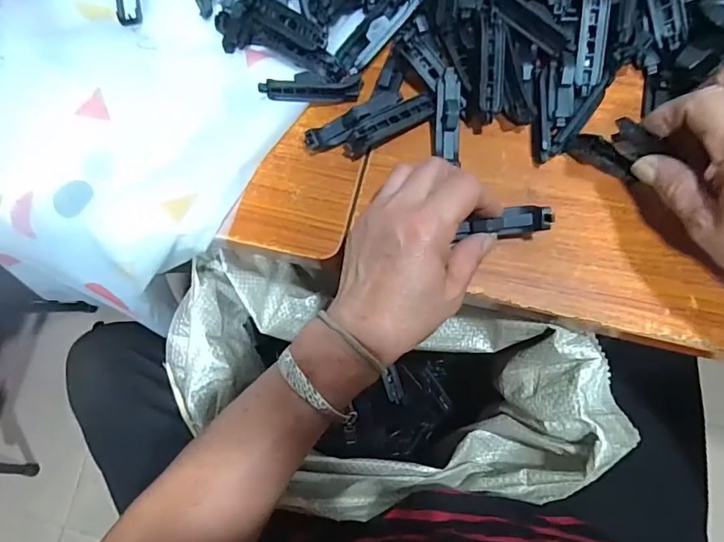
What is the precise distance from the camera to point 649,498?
38.9 cm

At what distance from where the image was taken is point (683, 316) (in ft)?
1.057

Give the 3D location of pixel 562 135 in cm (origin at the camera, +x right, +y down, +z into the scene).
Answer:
(14.2, -9.4, 34.9)

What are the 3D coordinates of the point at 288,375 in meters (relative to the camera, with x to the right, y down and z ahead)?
(-0.044, 0.063, 0.281)

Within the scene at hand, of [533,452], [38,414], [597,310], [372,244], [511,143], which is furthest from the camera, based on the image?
[38,414]

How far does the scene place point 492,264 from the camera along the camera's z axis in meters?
0.339

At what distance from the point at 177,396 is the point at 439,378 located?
12.24 inches

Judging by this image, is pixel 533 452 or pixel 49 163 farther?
pixel 533 452

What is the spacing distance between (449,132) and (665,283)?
0.184 m

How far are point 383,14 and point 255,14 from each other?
0.324ft

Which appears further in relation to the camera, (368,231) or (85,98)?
(85,98)

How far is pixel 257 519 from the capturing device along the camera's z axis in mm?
282

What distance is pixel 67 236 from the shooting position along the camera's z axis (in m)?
0.382

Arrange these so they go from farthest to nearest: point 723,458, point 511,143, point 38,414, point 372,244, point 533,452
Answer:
point 38,414
point 723,458
point 533,452
point 511,143
point 372,244

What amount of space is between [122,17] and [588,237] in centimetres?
39.8

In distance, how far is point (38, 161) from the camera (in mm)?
377

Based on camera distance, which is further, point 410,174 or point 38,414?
point 38,414

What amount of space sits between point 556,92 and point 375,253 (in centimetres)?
18.3

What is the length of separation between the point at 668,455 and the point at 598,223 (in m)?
0.222

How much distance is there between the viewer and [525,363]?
1.293 ft

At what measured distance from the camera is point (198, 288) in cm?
42.9

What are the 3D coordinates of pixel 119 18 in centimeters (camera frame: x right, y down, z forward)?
(-19.3, -19.8, 40.4)

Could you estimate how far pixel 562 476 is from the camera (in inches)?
13.85
